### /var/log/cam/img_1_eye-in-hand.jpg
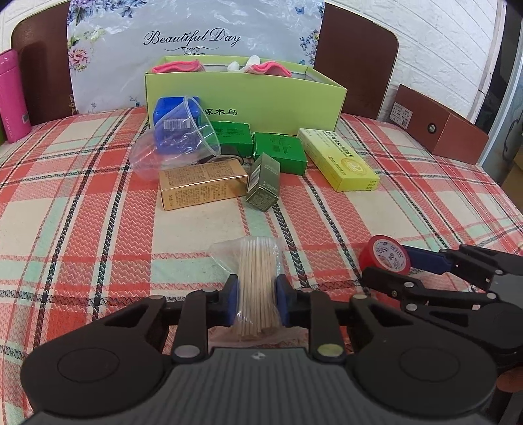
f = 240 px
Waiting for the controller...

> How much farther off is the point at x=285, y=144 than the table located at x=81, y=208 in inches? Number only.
3.6
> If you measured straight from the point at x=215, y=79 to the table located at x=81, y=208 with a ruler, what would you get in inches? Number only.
8.5
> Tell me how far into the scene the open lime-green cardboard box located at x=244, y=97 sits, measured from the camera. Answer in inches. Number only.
11.4
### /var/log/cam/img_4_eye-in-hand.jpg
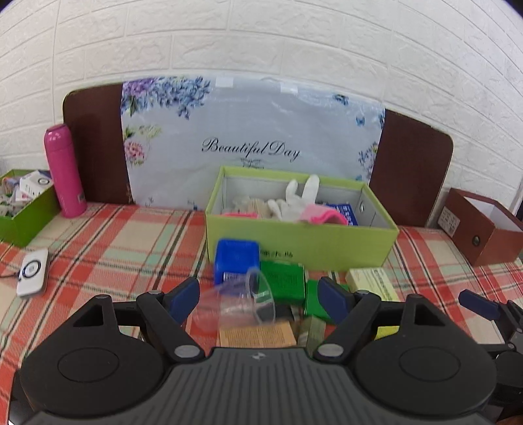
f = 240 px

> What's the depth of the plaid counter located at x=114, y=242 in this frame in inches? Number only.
14.3
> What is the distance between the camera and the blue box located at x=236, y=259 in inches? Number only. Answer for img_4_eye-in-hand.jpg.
11.4
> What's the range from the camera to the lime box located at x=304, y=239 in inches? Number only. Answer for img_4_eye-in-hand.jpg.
12.7
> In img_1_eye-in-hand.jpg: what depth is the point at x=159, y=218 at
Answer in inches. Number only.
8.0
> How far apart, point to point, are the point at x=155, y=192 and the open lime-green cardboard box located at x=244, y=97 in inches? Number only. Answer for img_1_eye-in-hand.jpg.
6.7
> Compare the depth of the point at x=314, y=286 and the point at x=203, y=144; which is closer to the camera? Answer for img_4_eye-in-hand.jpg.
point at x=314, y=286
